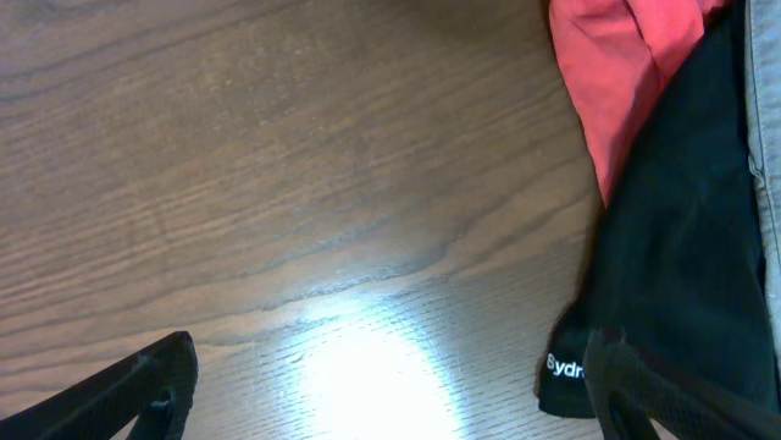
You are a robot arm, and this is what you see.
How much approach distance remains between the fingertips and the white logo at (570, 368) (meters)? 0.117 meters along the approach axis.
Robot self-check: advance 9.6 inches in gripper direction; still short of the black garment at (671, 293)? No.
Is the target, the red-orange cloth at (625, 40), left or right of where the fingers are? Right, I think.
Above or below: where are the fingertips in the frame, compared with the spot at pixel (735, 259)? In the frame, the fingertips are below the spot at pixel (735, 259).
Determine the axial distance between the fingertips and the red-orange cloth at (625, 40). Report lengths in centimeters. It's 17.3 centimeters.
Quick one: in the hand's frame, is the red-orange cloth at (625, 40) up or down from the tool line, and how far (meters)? It's 0.070 meters up in the gripper's frame.
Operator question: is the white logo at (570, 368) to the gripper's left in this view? No.
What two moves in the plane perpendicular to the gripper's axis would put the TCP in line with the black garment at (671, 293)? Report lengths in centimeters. The gripper should go 16.9 centimeters to the right and 6.7 centimeters down.
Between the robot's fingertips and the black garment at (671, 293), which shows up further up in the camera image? In the camera image, the black garment at (671, 293) appears further up.
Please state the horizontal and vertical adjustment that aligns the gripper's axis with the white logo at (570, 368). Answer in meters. In the gripper's frame, pointing the fingers straight at the white logo at (570, 368) calls for a shift of 0.116 meters to the right and 0.120 meters down.
